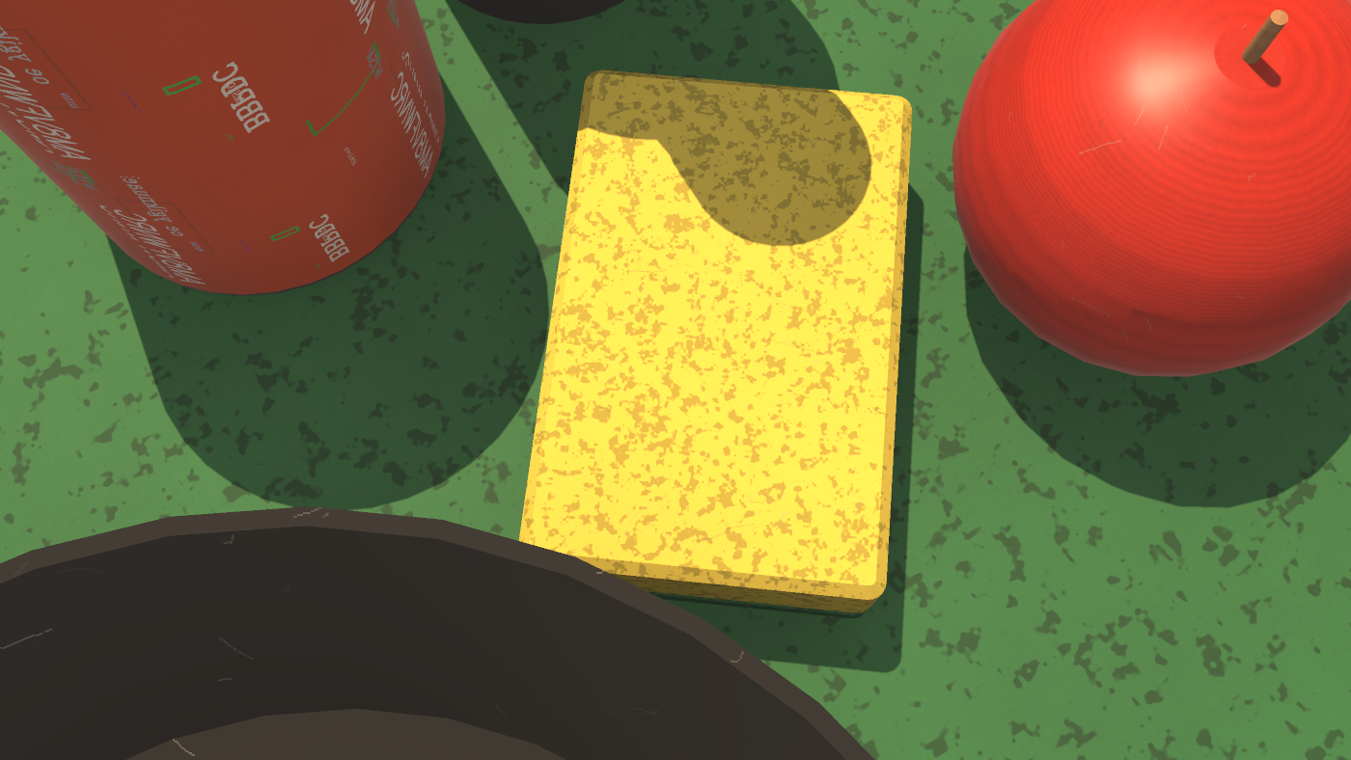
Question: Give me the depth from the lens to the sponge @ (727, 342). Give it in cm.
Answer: 22.8

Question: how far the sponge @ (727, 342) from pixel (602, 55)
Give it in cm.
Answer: 8.1

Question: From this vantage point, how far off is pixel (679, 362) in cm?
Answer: 22.7

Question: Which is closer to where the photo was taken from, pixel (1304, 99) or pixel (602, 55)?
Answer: pixel (1304, 99)

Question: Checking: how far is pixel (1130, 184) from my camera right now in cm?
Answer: 19.7

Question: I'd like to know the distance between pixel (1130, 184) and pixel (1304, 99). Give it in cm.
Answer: 2.8

